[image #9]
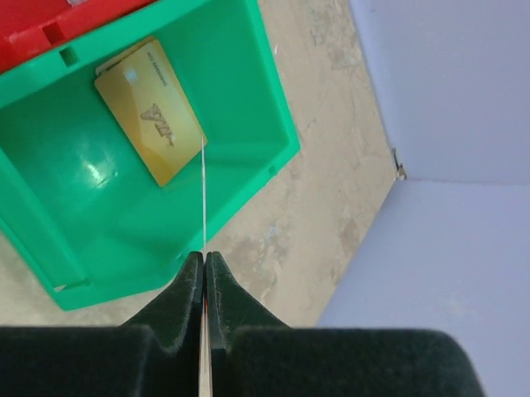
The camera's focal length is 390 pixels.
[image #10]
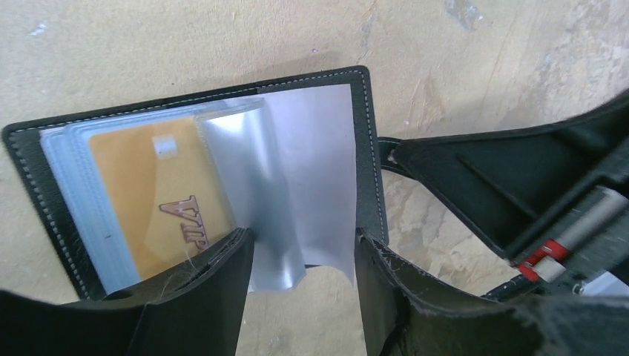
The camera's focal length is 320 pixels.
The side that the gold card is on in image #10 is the left.
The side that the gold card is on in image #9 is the left.
